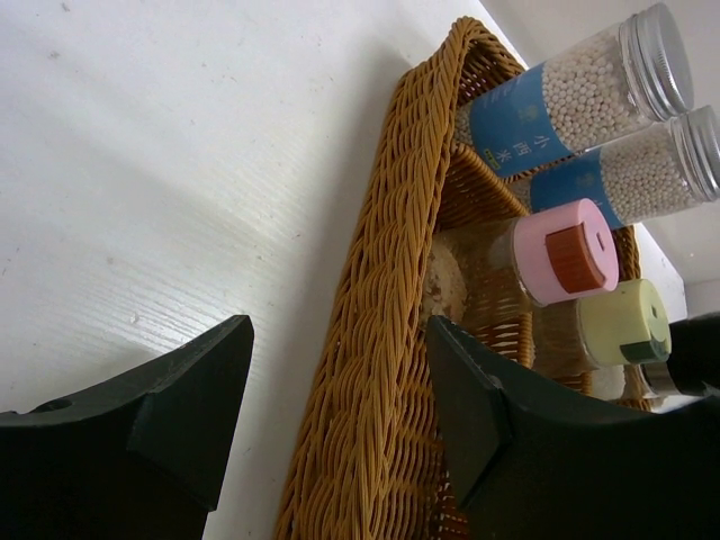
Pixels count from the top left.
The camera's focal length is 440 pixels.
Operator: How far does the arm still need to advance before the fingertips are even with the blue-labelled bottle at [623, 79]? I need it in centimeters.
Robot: 14 cm along the approach axis.
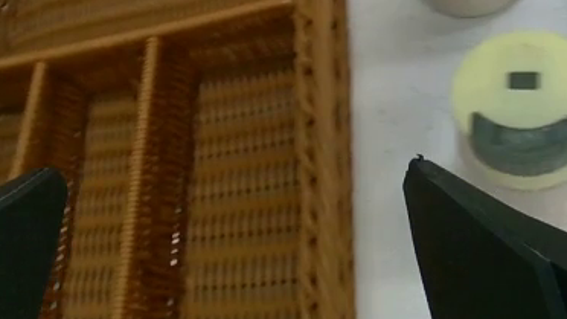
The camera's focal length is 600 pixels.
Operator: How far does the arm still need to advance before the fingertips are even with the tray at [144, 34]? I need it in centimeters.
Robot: 17 cm along the approach axis.
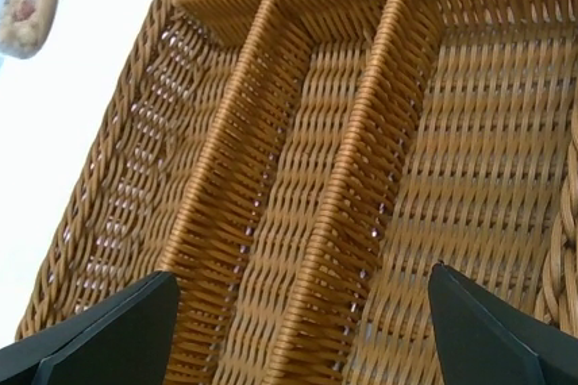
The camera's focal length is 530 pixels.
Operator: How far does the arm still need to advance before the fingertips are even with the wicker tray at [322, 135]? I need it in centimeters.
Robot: 15 cm along the approach axis.
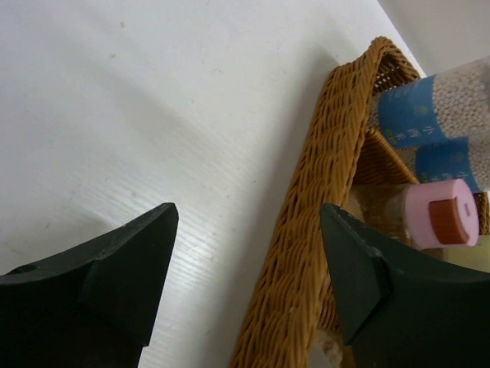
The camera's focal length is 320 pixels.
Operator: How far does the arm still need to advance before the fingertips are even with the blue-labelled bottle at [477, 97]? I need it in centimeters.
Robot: 12 cm along the approach axis.
